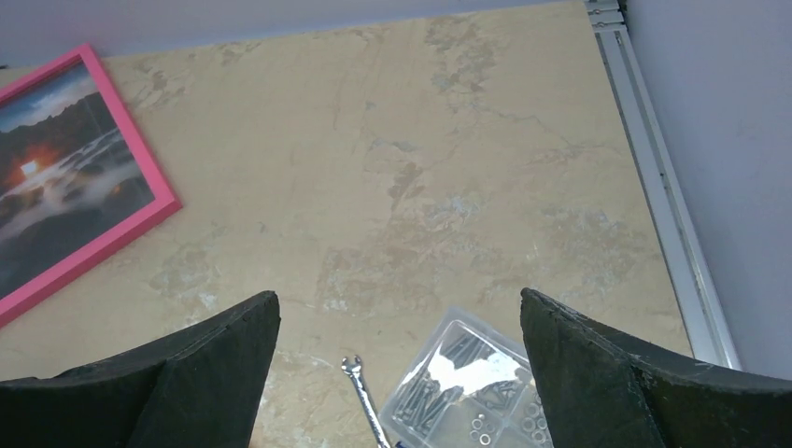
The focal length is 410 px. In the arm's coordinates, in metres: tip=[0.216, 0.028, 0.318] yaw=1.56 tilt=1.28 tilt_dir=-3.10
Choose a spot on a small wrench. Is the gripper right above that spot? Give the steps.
Small wrench: pixel (353, 368)
Spot straight below the gripper: (442, 381)
Error right in the picture ≈ -0.096 m
Error up in the picture ≈ 0.018 m
Picture right, in the arm's axes = (cos(yaw), sin(yaw)) = (cos(1.56), sin(1.56)) = (0.011, 1.000)
Picture up, in the arm's axes = (-sin(yaw), cos(yaw)) = (-1.000, 0.011)
Move = error right × picture right + error up × picture up = -0.096 × (0.011, 1.000) + 0.018 × (-1.000, 0.011) = (-0.019, -0.096) m
Target = tip + move = (0.216, 0.028) + (-0.019, -0.096) = (0.197, -0.068) m
Length of the move = √((-0.019)² + (-0.096)²) = 0.098 m
Lined up (within 0.02 m)? 0.098 ≥ 0.02, so no
